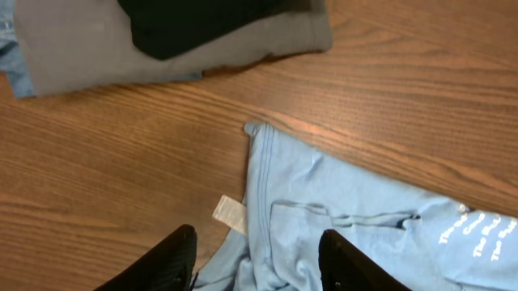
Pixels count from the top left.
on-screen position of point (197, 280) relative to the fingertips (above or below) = below
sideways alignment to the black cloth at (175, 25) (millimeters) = left 61
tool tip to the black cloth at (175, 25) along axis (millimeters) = 138
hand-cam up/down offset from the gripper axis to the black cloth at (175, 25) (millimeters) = up 67
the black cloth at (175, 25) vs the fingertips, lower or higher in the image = higher
